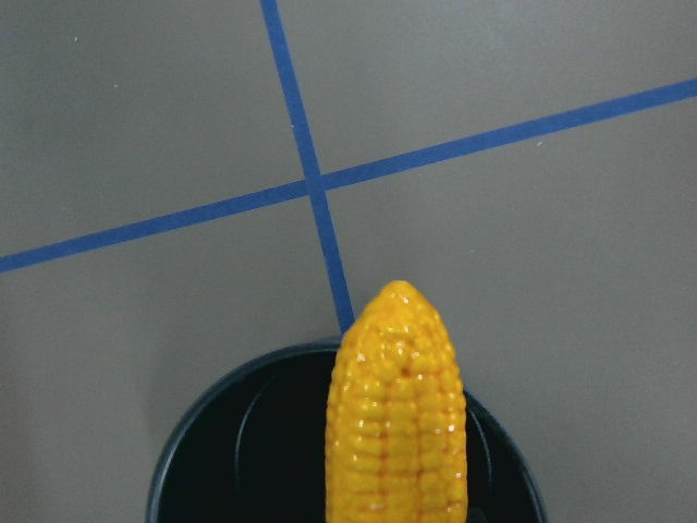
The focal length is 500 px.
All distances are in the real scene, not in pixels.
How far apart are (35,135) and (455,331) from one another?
0.301 metres

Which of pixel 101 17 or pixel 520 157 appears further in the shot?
pixel 101 17

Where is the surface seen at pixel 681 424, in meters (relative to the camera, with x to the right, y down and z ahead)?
(0.186, 0.092, 0.279)

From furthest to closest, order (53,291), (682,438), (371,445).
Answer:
(53,291), (682,438), (371,445)

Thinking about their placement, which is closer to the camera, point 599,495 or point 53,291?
point 599,495

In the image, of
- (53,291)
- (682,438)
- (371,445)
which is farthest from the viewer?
(53,291)

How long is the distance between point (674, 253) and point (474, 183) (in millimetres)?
118

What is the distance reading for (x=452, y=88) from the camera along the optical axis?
300 mm

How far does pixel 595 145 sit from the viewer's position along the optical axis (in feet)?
0.947

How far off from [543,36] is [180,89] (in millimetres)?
225

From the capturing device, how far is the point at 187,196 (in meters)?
0.319

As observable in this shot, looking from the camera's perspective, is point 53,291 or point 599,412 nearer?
point 599,412

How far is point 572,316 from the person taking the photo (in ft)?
0.945

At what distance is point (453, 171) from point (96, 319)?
0.802ft

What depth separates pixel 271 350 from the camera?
0.309 meters

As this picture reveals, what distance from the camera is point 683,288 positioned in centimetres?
28.1

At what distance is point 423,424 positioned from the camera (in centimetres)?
14.2

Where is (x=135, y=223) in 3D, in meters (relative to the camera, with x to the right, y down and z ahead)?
(-0.137, -0.023, 0.323)

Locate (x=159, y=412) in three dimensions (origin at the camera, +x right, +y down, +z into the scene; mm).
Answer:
(-120, 96, 317)

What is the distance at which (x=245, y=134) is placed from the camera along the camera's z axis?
0.315m

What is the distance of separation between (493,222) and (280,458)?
185 millimetres

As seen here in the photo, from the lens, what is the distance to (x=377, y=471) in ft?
0.457

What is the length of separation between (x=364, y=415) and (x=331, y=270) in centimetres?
16.9
